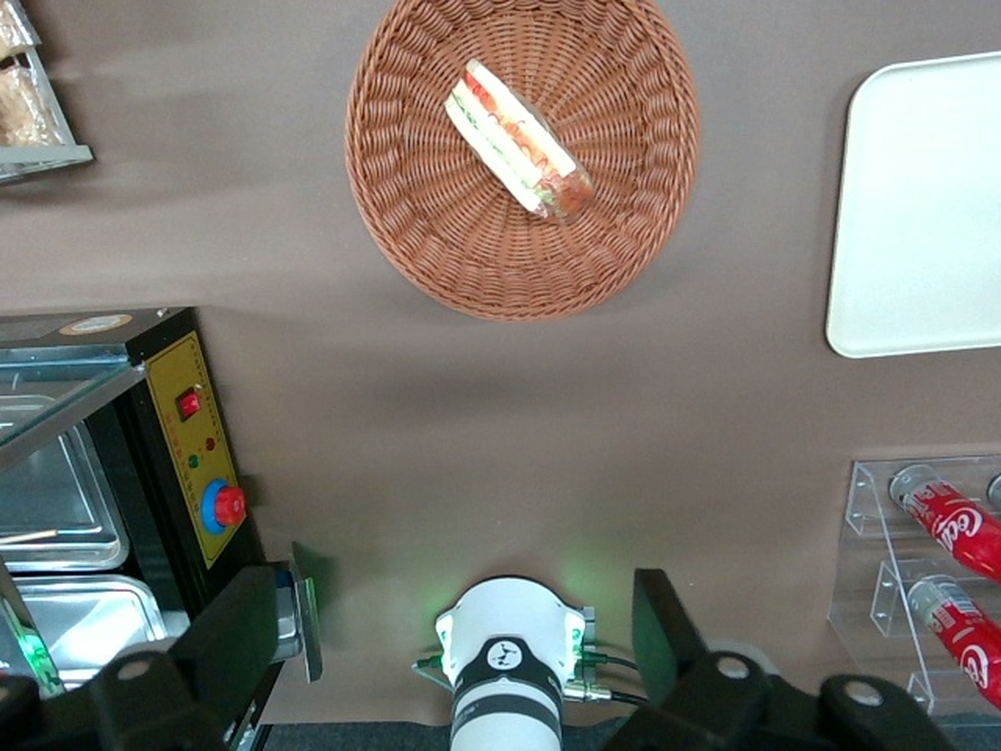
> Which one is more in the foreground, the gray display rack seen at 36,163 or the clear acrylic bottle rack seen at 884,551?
gray display rack
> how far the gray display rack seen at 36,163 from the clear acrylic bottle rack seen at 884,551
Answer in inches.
37.9
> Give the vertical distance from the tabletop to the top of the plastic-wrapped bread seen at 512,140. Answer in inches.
5.2
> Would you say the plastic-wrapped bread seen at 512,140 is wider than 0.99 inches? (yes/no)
Yes
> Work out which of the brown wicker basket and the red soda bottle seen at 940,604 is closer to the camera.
brown wicker basket
